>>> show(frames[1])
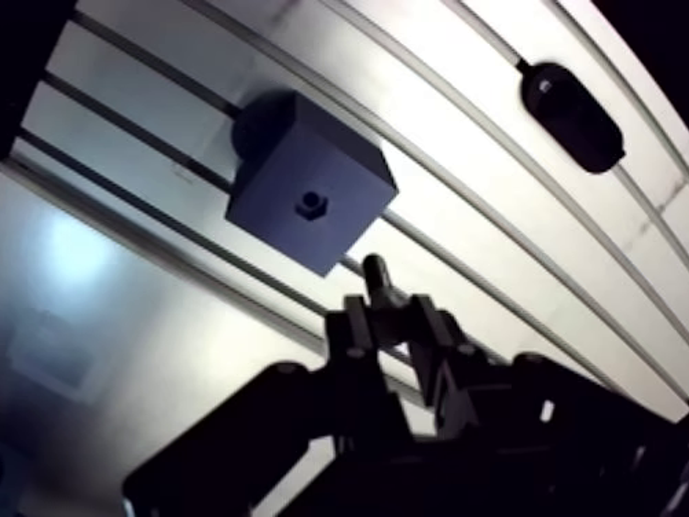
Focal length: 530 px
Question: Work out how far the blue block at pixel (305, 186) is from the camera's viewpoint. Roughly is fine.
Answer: approx. 12 inches

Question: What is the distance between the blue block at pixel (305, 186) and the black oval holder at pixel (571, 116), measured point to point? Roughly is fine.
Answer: approx. 8 inches

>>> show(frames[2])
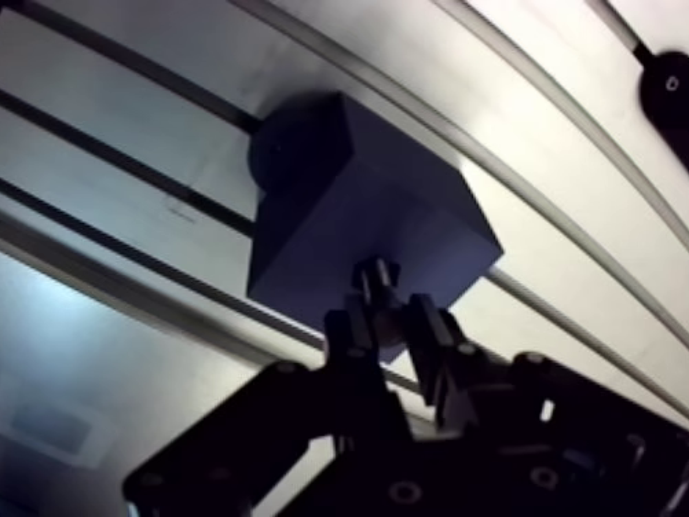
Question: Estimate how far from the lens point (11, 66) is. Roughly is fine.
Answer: approx. 8 inches

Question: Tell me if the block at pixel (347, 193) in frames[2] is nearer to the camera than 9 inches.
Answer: yes

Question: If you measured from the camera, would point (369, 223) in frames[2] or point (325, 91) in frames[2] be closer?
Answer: point (369, 223) in frames[2]

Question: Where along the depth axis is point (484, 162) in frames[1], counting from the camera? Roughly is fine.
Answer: approx. 15 inches

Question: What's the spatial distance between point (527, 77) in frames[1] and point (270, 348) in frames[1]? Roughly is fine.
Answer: approx. 12 inches

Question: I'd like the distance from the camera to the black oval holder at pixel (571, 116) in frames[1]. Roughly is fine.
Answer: approx. 14 inches

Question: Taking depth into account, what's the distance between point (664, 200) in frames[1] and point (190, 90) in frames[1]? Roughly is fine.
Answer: approx. 16 inches

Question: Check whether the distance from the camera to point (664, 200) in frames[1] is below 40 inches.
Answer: yes

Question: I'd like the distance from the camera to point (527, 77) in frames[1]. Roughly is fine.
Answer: approx. 13 inches

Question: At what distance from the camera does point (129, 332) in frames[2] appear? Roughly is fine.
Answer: approx. 12 inches

